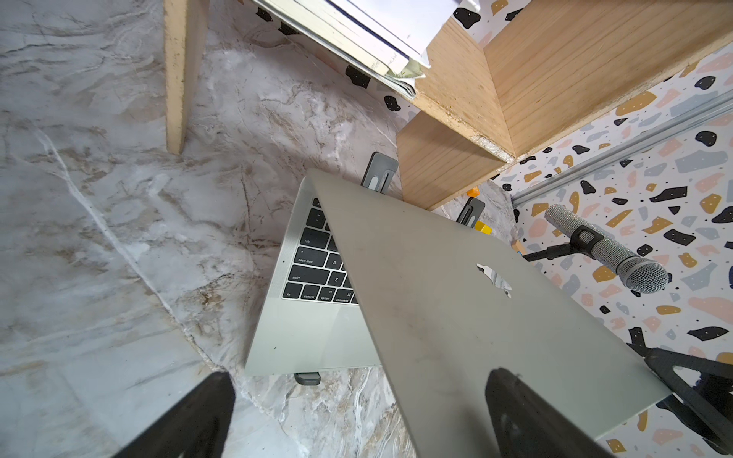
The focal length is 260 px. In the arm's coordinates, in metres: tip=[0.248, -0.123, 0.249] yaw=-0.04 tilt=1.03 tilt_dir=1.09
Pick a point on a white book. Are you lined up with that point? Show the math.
White book: pixel (372, 40)
Going straight down, the gripper lands at: (232, 370)
Offset right in the image ≈ 0.005 m
Offset up in the image ≈ 0.193 m
Image right, in the arm's axes = (cos(yaw), sin(yaw)) = (cos(-0.04), sin(-0.04)) = (0.999, -0.040)
Image up, in the arm's axes = (-sin(yaw), cos(yaw)) = (0.040, 0.999)
Move = offset right × image right + offset up × image up = 0.005 × (0.999, -0.040) + 0.193 × (0.040, 0.999) = (0.013, 0.193) m
Goal = tip + move = (0.248, -0.123) + (0.013, 0.193) = (0.261, 0.070) m
Distance to move = √(0.013² + 0.193²) = 0.193 m
Lined up (within 0.02 m)? 0.193 ≥ 0.02, so no
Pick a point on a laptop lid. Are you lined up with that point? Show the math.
Laptop lid: pixel (449, 326)
Going straight down, the gripper lands at: (232, 370)
Offset right in the image ≈ 0.073 m
Offset up in the image ≈ 0.025 m
Image right, in the arm's axes = (cos(yaw), sin(yaw)) = (cos(-0.04), sin(-0.04)) = (0.999, -0.040)
Image up, in the arm's axes = (-sin(yaw), cos(yaw)) = (0.040, 0.999)
Move = offset right × image right + offset up × image up = 0.073 × (0.999, -0.040) + 0.025 × (0.040, 0.999) = (0.074, 0.022) m
Goal = tip + move = (0.248, -0.123) + (0.074, 0.022) = (0.322, -0.101) m
Distance to move = √(0.074² + 0.022²) = 0.077 m
Lined up (within 0.02 m)? 0.077 ≥ 0.02, so no
